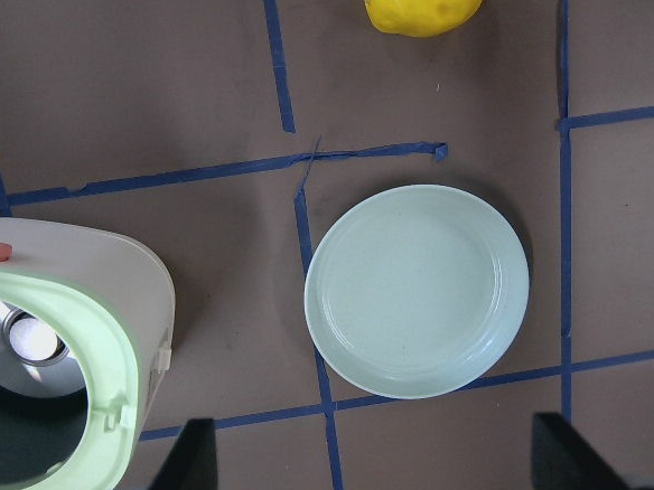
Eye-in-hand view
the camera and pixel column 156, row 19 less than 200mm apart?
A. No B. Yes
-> A
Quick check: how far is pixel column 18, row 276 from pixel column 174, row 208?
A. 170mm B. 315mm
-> A
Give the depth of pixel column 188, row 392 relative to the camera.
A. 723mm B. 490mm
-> B
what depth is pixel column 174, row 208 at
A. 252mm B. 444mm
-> B
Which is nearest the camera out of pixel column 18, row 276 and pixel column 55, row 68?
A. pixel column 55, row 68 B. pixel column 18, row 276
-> B
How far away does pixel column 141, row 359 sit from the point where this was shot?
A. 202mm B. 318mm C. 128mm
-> B
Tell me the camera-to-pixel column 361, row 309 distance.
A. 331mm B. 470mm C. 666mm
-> B
